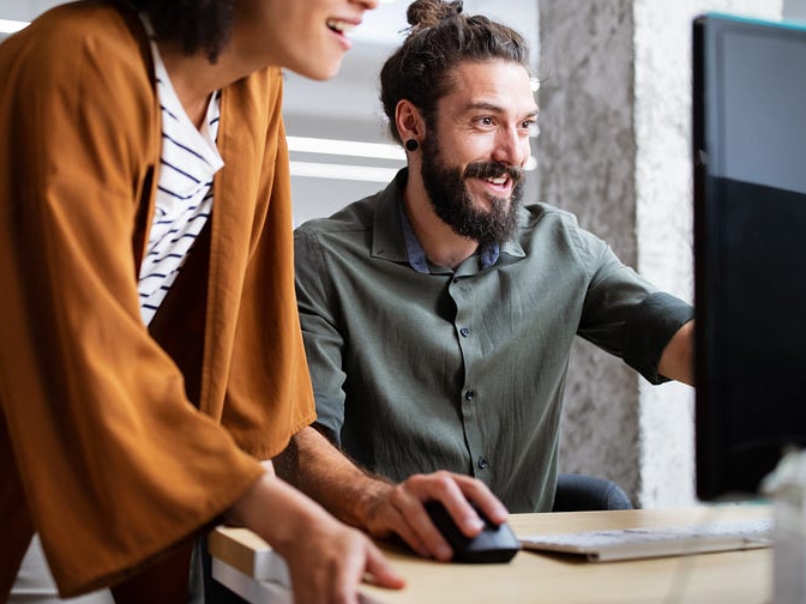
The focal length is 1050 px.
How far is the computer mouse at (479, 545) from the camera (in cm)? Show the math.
Opposite edges: (424, 504), (520, 548)
Real span ≈ 8.6 cm
Span in the image = √((520 - 424)² + (548 - 504)²) = 106 px
Distance = focal length · real span / span in the image = 1050 · 8.6 / 106 = 85.2 cm
